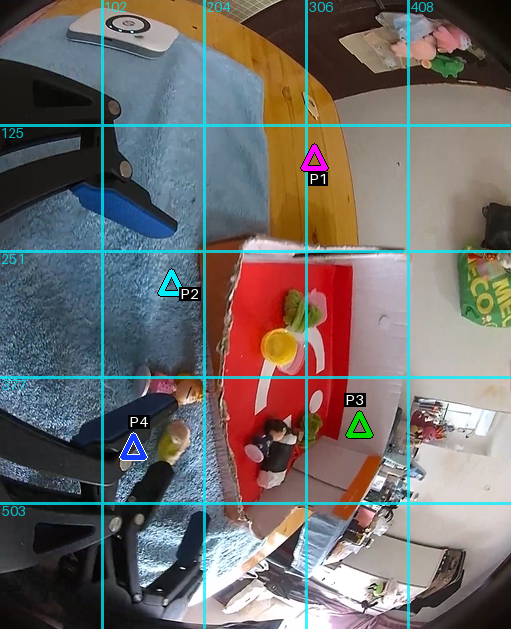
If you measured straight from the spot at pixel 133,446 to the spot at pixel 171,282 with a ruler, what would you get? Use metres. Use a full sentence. Between the spot at pixel 133,446 and the spot at pixel 171,282, the distance is 0.102 m.
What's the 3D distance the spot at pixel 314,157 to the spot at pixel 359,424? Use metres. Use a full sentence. The segment joining the spot at pixel 314,157 and the spot at pixel 359,424 has a length of 0.382 m.
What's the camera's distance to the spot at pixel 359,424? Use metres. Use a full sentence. The depth of the spot at pixel 359,424 is 0.288 m.
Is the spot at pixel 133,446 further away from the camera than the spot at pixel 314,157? no
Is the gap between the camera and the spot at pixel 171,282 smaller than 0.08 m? no
